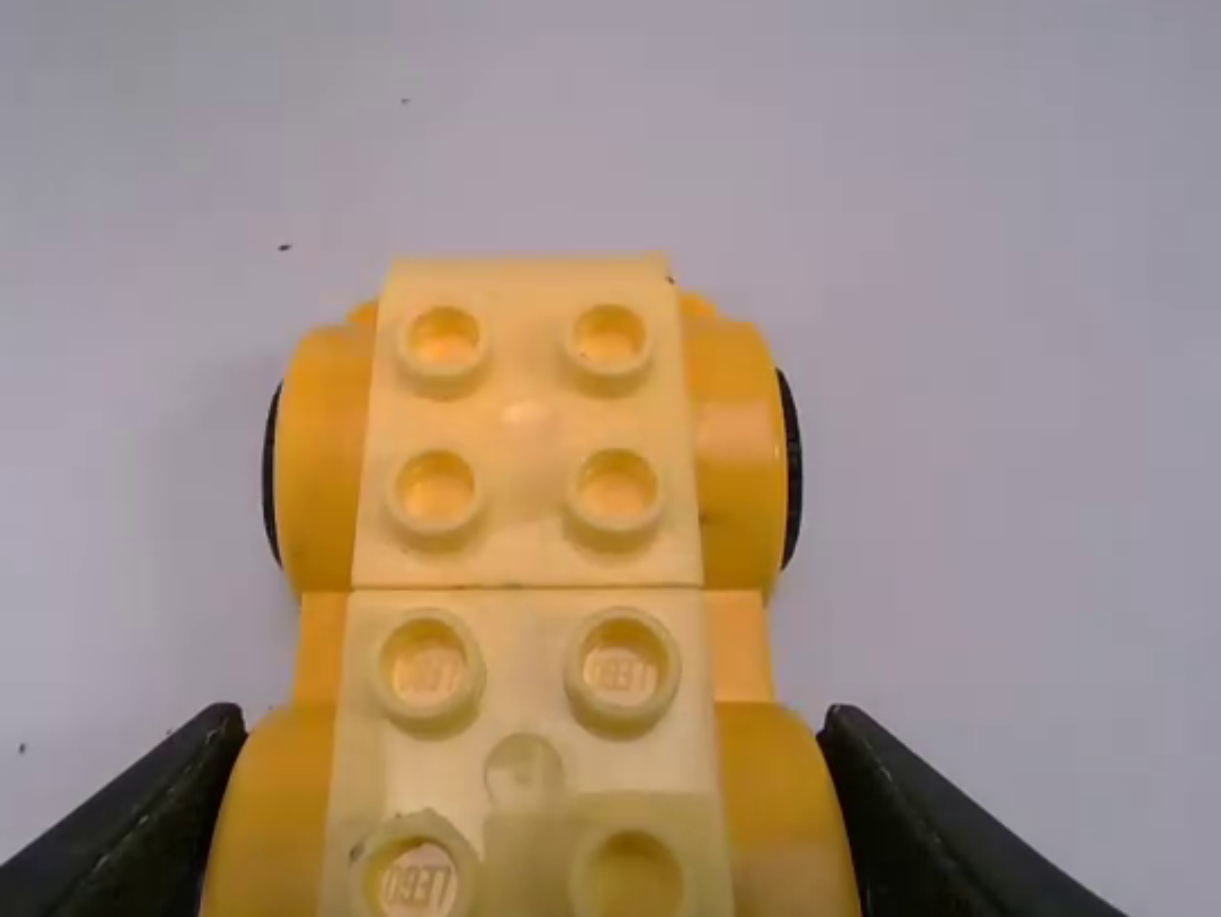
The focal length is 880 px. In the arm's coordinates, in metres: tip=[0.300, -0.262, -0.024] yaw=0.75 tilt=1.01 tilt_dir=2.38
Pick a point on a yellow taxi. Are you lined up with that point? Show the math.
Yellow taxi: pixel (528, 422)
Going straight down, the gripper lands at: (523, 758)
Offset right in the image ≈ 0.003 m
Offset up in the image ≈ 0.026 m
Image right, in the arm's axes = (cos(yaw), sin(yaw)) = (cos(0.75), sin(0.75)) = (0.732, 0.682)
Image up, in the arm's axes = (-sin(yaw), cos(yaw)) = (-0.682, 0.732)
Move = offset right × image right + offset up × image up = 0.003 × (0.732, 0.682) + 0.026 × (-0.682, 0.732) = (-0.016, 0.021) m
Target = tip + move = (0.300, -0.262) + (-0.016, 0.021) = (0.284, -0.241) m
Length of the move = √((-0.016)² + 0.021²) = 0.026 m
Lined up (within 0.02 m)? 0.026 ≥ 0.02, so no
